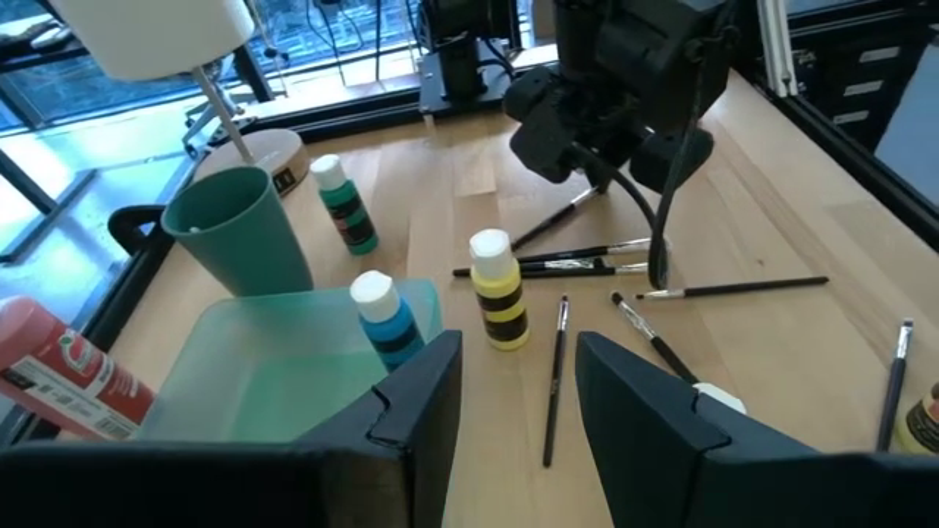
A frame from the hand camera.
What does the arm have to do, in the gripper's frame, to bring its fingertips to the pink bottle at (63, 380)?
Using the gripper's own axes, the move from the fingertips to the pink bottle at (63, 380) is 10.7 inches to the left, 4.5 inches down and 6.3 inches forward.
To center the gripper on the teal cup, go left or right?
Relative to the end effector, the teal cup falls on the left.
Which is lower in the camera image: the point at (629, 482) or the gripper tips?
In the camera image, the point at (629, 482) appears lower than the gripper tips.
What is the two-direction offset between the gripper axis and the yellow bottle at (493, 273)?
To line the gripper up with the yellow bottle at (493, 273) in its own frame, it should move 0.1 inches to the right and 2.1 inches down.
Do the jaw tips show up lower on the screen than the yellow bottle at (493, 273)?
Yes.
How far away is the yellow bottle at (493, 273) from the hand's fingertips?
The yellow bottle at (493, 273) sits 8.0 inches from the gripper's fingertips.
